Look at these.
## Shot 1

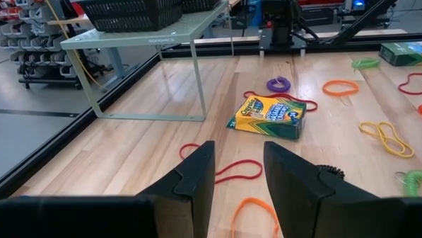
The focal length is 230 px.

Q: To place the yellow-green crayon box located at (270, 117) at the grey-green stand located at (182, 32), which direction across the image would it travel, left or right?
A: left
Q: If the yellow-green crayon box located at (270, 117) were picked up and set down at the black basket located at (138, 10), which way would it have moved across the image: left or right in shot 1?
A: left
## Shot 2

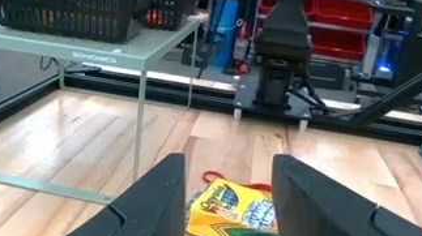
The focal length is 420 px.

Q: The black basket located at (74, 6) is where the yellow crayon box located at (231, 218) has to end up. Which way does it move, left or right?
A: left
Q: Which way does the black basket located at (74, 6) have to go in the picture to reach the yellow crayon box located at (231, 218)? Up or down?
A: down
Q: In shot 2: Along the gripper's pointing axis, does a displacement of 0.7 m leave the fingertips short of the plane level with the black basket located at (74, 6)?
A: No
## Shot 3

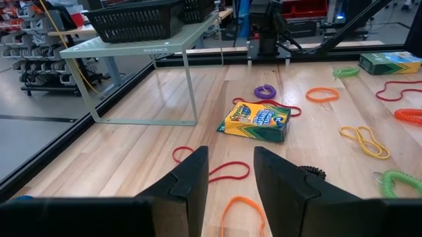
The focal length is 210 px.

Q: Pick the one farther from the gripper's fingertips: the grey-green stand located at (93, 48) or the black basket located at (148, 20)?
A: grey-green stand
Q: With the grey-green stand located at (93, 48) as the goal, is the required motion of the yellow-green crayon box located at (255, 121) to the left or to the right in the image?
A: left
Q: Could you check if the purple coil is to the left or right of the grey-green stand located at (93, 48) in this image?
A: right
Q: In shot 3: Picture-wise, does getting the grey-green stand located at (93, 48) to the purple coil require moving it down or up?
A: down
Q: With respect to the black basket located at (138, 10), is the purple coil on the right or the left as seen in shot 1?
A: right
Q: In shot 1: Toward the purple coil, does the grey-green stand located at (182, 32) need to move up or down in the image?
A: down
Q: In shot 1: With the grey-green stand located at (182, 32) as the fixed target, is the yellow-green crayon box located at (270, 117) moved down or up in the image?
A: up
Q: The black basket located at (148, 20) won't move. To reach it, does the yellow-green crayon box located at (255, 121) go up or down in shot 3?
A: up
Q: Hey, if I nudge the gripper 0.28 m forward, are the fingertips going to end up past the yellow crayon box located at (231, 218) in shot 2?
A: Yes
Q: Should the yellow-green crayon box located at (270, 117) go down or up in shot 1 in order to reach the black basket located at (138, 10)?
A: up
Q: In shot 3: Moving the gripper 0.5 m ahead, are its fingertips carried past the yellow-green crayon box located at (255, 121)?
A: Yes
